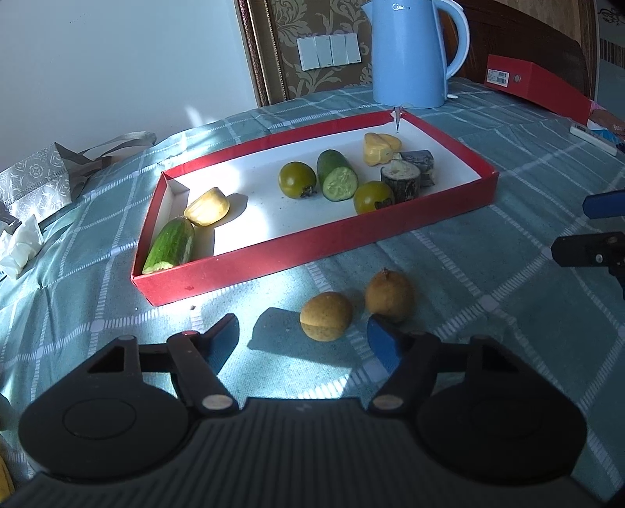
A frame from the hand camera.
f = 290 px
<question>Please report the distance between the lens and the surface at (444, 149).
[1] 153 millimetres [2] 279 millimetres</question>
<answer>[2] 279 millimetres</answer>
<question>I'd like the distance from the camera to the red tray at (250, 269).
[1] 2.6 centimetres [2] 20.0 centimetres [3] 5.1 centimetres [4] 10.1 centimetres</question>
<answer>[2] 20.0 centimetres</answer>
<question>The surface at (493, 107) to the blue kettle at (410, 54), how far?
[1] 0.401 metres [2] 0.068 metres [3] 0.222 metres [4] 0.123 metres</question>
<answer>[3] 0.222 metres</answer>
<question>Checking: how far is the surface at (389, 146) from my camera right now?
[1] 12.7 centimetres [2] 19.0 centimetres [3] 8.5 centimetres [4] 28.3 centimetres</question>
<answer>[4] 28.3 centimetres</answer>
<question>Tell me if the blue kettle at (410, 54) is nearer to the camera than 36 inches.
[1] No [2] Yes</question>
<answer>[2] Yes</answer>
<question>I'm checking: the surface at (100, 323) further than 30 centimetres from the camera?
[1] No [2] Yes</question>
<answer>[1] No</answer>
